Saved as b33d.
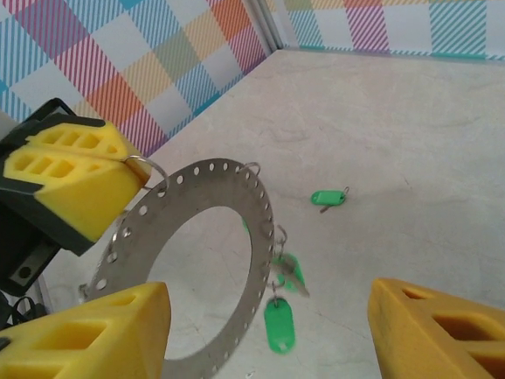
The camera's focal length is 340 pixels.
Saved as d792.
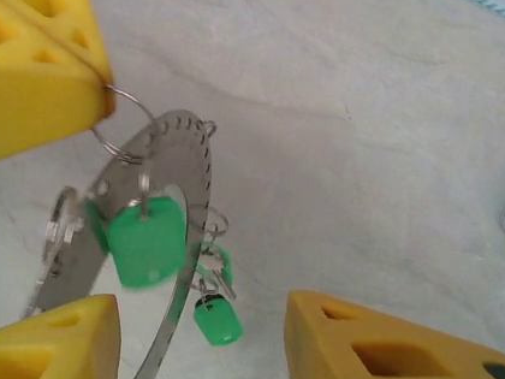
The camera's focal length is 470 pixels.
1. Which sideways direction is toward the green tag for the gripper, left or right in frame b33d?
right
